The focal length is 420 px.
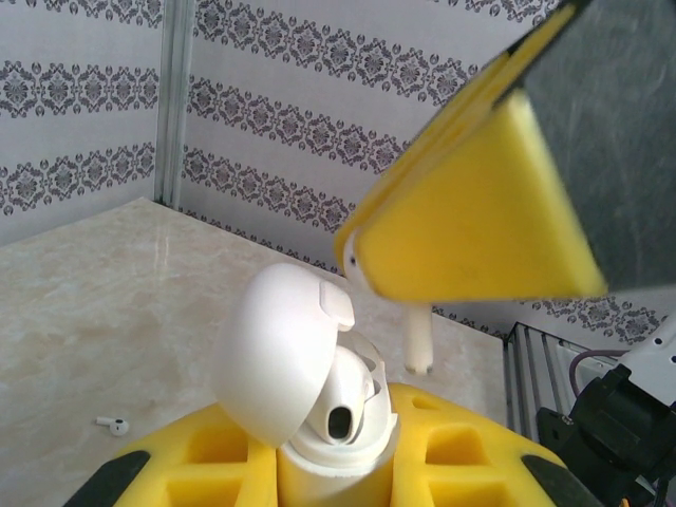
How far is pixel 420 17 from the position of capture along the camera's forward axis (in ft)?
1.990

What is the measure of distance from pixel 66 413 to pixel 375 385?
0.414 meters

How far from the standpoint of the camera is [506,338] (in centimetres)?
74.1

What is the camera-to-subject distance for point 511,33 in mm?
577

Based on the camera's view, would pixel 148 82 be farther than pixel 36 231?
Yes

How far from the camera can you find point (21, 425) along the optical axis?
0.358 meters

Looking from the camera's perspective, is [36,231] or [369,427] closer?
[369,427]

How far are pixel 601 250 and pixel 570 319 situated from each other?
733mm

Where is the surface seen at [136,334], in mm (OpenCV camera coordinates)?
(-228, 91, 486)

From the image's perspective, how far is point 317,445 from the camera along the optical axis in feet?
0.200

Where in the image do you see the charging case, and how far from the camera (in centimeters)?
(338, 450), 6.0 centimeters

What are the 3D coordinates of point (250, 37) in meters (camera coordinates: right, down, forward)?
(-0.136, -0.373, 0.700)

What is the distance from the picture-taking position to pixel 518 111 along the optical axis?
6.2cm

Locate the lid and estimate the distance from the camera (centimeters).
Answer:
(273,360), 5.8 centimeters

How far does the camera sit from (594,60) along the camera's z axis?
63mm

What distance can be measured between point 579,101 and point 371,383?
0.181 feet

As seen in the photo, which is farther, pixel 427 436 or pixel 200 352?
pixel 200 352

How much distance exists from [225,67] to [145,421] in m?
0.603

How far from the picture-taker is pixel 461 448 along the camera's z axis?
7.0 cm
